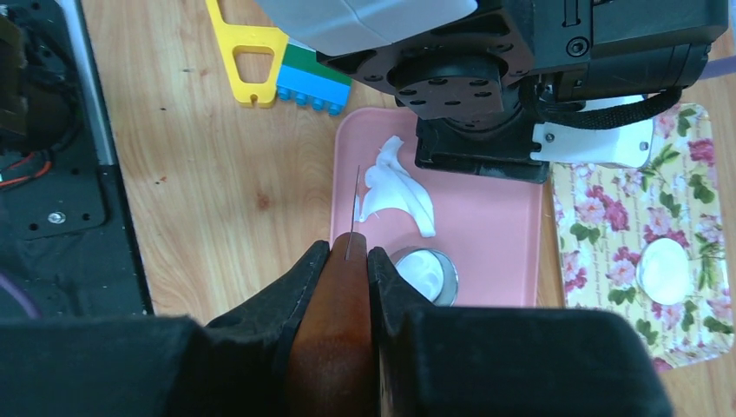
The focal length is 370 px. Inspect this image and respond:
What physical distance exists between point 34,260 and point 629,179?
598 mm

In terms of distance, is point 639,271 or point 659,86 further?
point 639,271

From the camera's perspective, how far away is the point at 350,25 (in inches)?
3.56

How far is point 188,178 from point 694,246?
567 millimetres

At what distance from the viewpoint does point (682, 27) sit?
0.13 meters

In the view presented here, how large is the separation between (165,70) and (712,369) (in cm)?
69.0

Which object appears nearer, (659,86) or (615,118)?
(659,86)

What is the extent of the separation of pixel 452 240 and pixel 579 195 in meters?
0.16

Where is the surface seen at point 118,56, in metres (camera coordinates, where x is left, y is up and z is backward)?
(0.219, 0.133, -0.328)

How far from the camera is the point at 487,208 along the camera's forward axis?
391 millimetres

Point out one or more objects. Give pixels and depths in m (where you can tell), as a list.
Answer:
- floral tray (607, 226): 0.416 m
- brown wooden handle (334, 340): 0.078 m
- pink tray (486, 235): 0.391 m
- small metal ring cutter (425, 274)

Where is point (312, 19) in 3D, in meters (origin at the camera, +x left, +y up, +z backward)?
(0.013, 0.046, -0.091)

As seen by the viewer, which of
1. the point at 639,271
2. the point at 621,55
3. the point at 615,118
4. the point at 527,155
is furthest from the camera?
the point at 639,271

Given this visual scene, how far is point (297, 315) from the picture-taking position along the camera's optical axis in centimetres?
8.8

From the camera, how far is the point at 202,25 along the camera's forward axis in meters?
0.34

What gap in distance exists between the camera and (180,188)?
33.9 cm

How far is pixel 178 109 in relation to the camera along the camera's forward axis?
0.34m

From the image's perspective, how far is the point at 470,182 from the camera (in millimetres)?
387
